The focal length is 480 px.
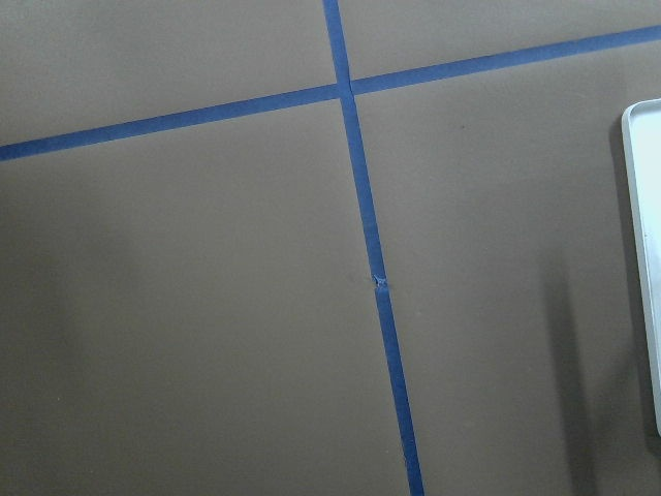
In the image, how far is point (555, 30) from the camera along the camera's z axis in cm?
32.1

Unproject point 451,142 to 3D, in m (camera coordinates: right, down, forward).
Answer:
(0.082, -0.074, 0.326)

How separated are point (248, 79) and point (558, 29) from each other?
21.0 centimetres

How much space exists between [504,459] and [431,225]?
0.174 metres

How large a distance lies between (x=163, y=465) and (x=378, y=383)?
0.533 ft

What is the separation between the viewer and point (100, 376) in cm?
33.5

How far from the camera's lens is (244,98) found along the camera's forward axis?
32.3 centimetres

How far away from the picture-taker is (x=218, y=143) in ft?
1.066

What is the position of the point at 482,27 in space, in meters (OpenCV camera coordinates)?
(0.101, -0.149, 0.321)

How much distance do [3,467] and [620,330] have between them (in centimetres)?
44.6

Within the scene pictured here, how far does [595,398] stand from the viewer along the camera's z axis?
1.108 feet

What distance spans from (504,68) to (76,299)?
0.331 m

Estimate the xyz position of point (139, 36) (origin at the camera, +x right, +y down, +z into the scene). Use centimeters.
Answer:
(-12.7, -14.3, 32.0)

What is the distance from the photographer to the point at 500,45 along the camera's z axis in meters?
0.322

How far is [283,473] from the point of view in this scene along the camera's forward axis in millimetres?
340

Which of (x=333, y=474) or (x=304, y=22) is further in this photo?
(x=333, y=474)

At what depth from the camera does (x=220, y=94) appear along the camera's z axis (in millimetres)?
323

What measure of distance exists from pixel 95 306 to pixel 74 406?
2.88 inches

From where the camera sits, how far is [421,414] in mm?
338
